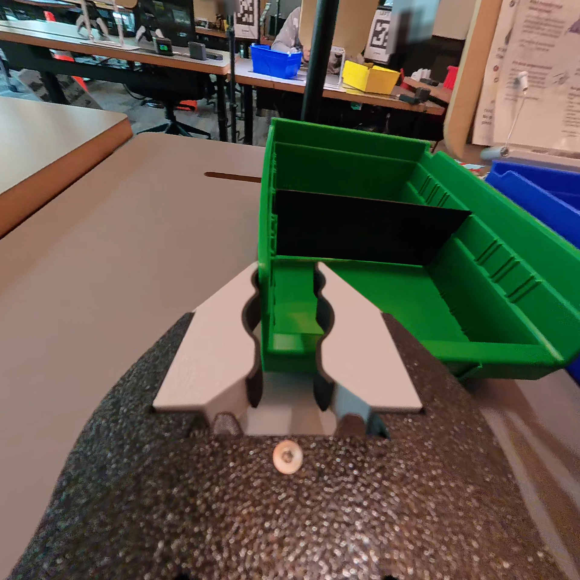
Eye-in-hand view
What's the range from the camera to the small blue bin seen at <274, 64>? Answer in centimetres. 130.8 centimeters.
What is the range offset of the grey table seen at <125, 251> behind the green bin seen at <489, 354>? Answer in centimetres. 9.8 centimeters.
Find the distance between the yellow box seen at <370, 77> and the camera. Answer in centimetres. 134.0 centimeters.
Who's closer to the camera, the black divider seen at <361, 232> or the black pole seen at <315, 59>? The black divider.
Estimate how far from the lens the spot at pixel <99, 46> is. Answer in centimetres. 115.0 centimeters.
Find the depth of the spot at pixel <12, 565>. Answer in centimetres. 10.8 centimeters.
